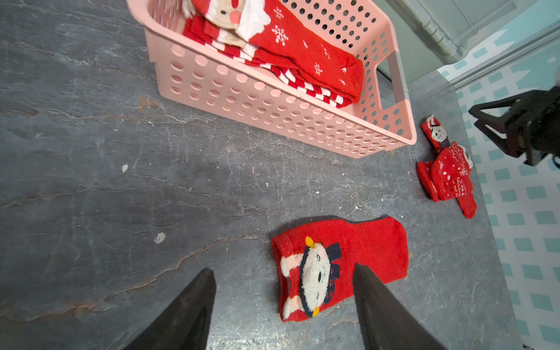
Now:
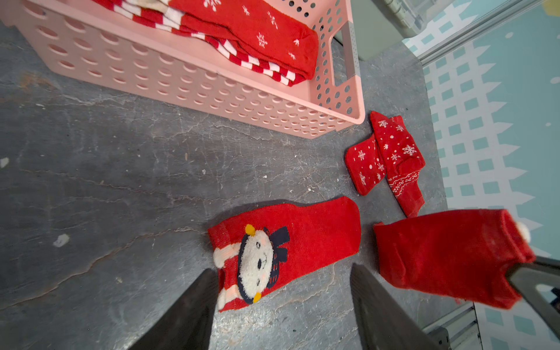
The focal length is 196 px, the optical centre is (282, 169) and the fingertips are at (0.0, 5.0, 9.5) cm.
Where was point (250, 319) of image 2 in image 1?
[307, 334]
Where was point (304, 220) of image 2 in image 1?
[355, 238]
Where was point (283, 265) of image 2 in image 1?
[337, 281]
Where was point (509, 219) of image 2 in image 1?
out of view
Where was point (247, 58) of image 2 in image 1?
[303, 84]
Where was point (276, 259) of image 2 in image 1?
[332, 274]
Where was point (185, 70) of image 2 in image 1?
[271, 94]
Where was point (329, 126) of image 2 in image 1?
[380, 146]
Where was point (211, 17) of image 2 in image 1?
[280, 51]
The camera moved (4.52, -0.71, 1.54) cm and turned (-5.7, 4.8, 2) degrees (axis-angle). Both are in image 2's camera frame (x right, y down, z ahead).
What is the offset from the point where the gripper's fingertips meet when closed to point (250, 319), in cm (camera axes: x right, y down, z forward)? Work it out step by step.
Same point in image 1: (307, 334)
Lens distortion: small
Corrected for the turn = (307, 334) rotated by (5.7, -4.8, -2) degrees = (294, 301)
Parallax in x = 294 − 250 = 44 px
Pixels from centre = 294 − 282 = 12 px
Depth = (focal length × move right − pixels from centre × move ahead) ÷ parallax = (196 × 4.52 − 12 × 1.54) ÷ 44 = (885.92 − 18.48) ÷ 44 = 867.44 ÷ 44 = 19.7 cm
Right of the camera ≈ -3.3 cm
Down from the camera ≈ 14.1 cm
Offset = (right, down, depth) − fingertips = (-3.3, 14.1, 19.7) − (0.0, 5.0, 9.5) = (-3.3, 9.1, 10.2) cm
Would the fingertips close on that exact spot? no
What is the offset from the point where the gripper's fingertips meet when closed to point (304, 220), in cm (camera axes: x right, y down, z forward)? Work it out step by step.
Same point in image 1: (355, 238)
Lens distortion: small
Corrected for the turn = (355, 238) rotated by (5.7, -4.8, -2) degrees = (337, 213)
Parallax in x = 337 − 304 = 33 px
Pixels from centre = 337 − 282 = 55 px
Depth = (focal length × move right − pixels from centre × move ahead) ÷ parallax = (196 × 4.52 − 55 × 1.54) ÷ 33 = (885.92 − 84.7) ÷ 33 = 801.22 ÷ 33 = 24.3 cm
Right of the camera ≈ 2.7 cm
Down from the camera ≈ 5.9 cm
Offset = (right, down, depth) − fingertips = (2.7, 5.9, 24.3) − (0.0, 5.0, 9.5) = (2.7, 0.9, 14.8) cm
Would the fingertips close on that exact spot? no
